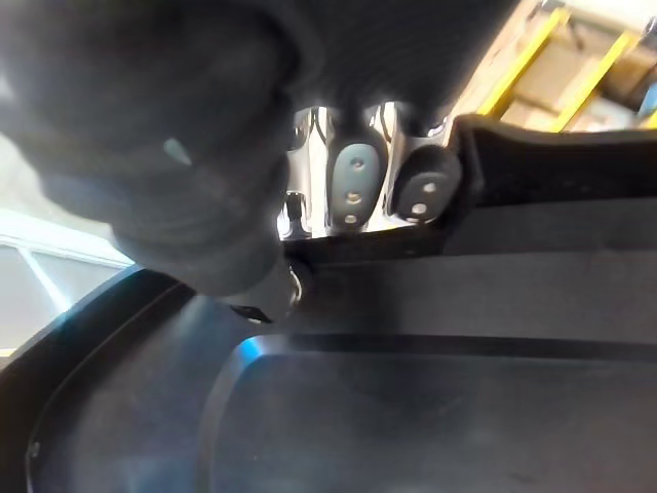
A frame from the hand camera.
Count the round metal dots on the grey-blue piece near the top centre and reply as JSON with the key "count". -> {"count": 3}
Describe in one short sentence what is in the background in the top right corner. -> There are slanted yellow bars with brownish surfaces behind them.
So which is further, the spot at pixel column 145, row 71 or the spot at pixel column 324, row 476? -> The spot at pixel column 324, row 476
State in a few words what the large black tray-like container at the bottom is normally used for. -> Holding or carrying items
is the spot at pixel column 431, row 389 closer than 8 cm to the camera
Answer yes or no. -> No
